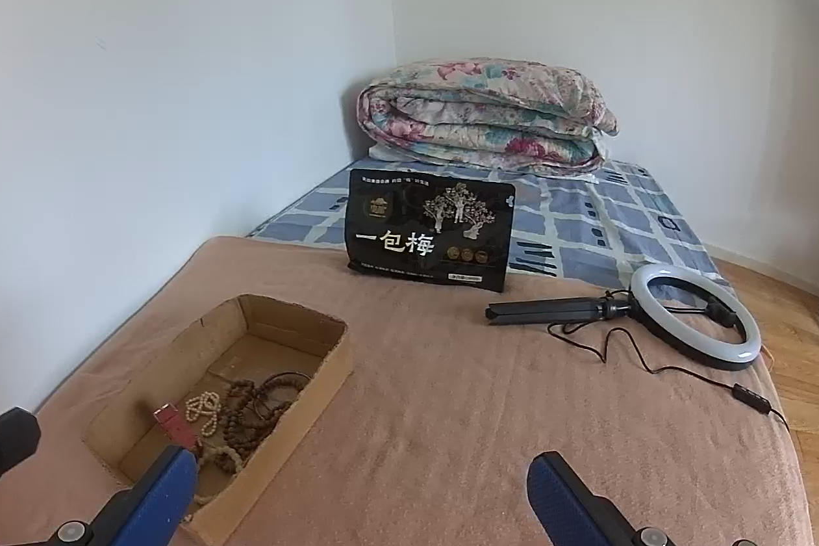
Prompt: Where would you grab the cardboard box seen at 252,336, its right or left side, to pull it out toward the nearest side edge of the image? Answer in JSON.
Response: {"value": "left"}

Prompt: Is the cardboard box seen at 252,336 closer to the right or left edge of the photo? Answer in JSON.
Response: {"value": "left"}

